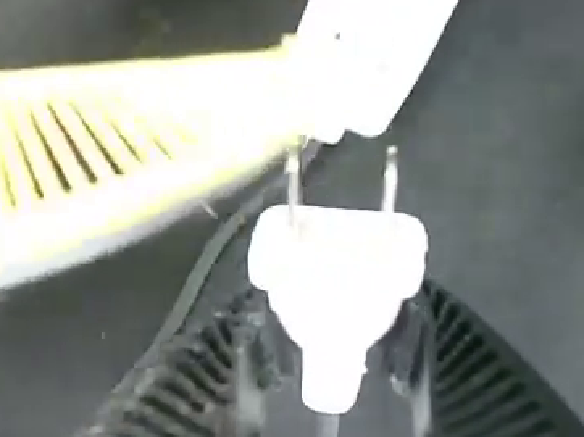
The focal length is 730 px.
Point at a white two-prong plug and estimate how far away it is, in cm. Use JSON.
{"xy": [336, 262], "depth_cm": 12.1}
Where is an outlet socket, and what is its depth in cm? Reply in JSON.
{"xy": [384, 4], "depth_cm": 16.2}
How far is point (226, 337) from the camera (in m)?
0.11
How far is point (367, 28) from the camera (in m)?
0.17
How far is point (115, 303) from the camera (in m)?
0.23
